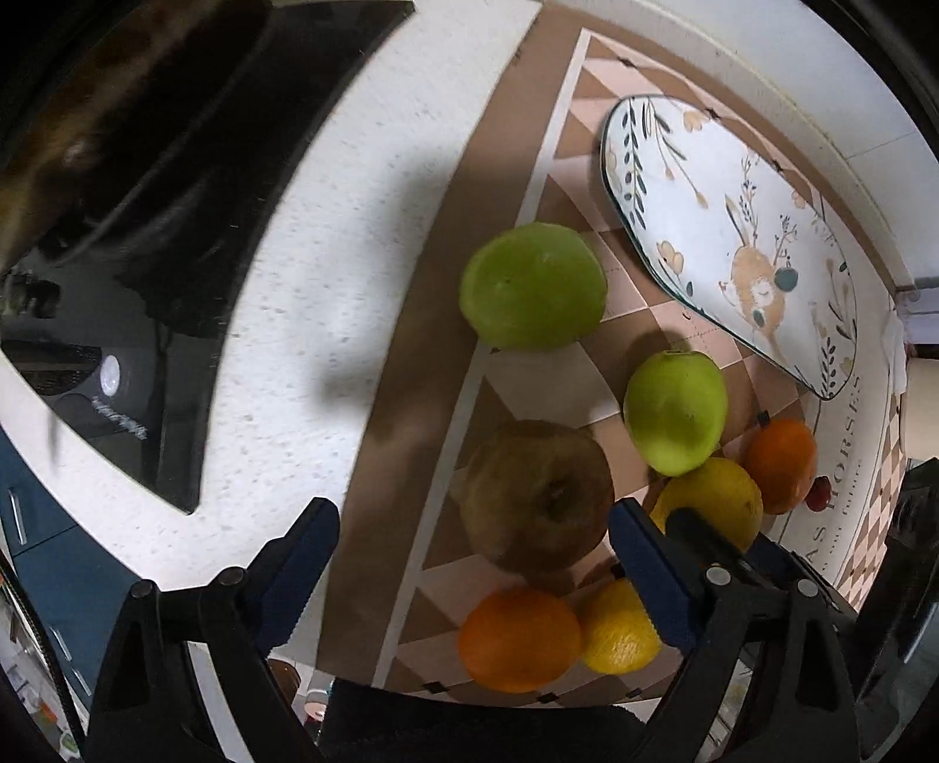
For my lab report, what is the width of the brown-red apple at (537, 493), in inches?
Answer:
About 2.5 in
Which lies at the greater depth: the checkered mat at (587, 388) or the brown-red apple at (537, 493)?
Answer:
The checkered mat
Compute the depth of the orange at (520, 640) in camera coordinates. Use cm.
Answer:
About 14.1 cm
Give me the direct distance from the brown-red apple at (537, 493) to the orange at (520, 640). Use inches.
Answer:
About 3.2 in
